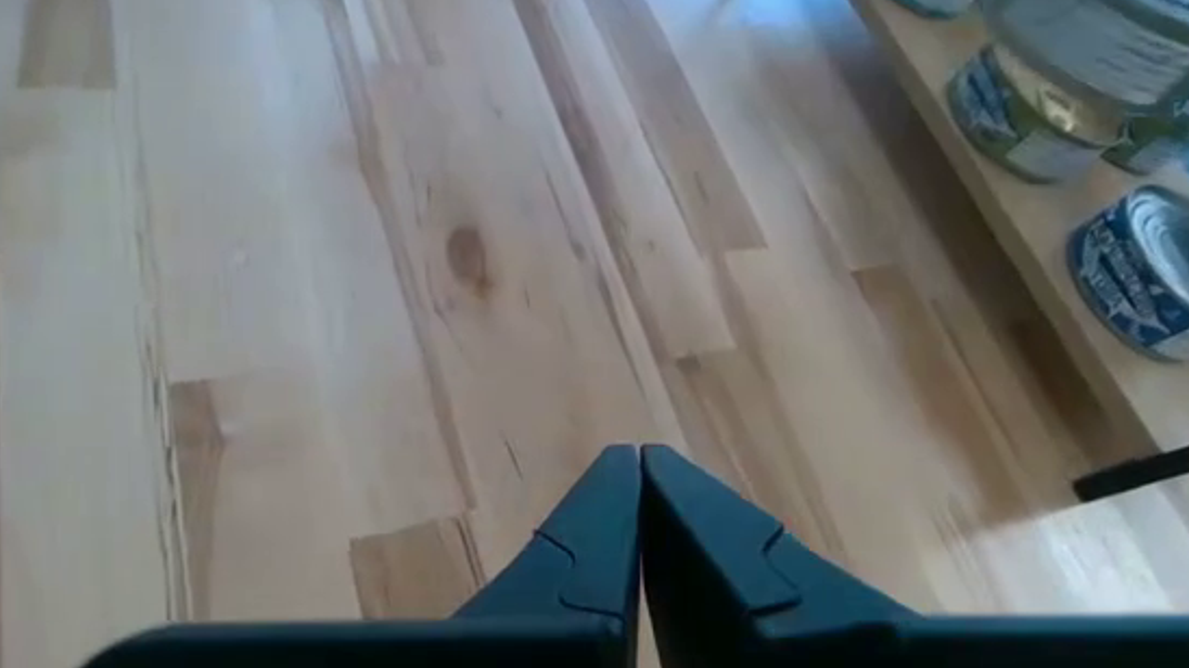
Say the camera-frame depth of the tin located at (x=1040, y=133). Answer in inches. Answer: roughly 13.8 in
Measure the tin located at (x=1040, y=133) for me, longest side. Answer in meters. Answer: roughly 0.082 m
